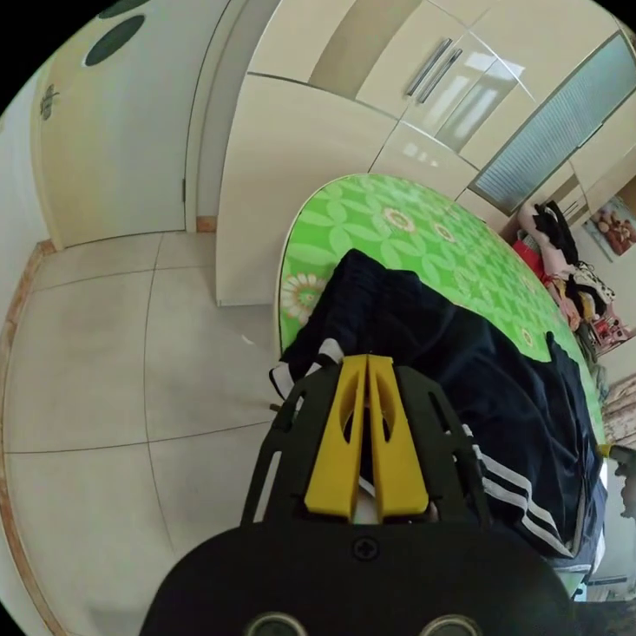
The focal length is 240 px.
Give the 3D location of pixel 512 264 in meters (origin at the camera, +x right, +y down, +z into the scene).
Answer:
(0.724, -0.241, 0.734)

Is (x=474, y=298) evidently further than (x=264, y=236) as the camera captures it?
No

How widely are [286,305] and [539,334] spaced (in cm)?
70.4

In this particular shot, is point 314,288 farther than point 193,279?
No

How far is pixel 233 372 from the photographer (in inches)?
44.84

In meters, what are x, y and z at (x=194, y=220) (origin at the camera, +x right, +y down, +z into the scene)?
(-0.832, -0.670, 1.495)

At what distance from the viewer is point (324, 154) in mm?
799

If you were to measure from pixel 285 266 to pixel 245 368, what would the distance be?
0.98m

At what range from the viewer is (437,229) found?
55.6 cm

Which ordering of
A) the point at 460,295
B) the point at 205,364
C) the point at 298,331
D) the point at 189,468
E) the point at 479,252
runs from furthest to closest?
the point at 205,364 → the point at 189,468 → the point at 479,252 → the point at 460,295 → the point at 298,331

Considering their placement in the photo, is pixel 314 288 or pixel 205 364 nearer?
pixel 314 288

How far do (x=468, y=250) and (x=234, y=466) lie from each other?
1170 mm

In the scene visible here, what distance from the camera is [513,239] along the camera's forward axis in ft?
4.45

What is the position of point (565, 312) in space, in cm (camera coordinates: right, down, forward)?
(192.4, -14.8, 128.2)

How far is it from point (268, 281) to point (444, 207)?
891 mm

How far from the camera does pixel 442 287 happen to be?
401mm

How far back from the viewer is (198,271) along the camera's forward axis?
1406mm

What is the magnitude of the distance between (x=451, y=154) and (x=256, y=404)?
4.755ft

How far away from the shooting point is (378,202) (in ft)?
1.67

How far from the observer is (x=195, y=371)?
108.1cm

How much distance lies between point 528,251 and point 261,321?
1690mm

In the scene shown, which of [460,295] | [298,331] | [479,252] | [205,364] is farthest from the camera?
[205,364]

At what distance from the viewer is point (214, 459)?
0.89 m
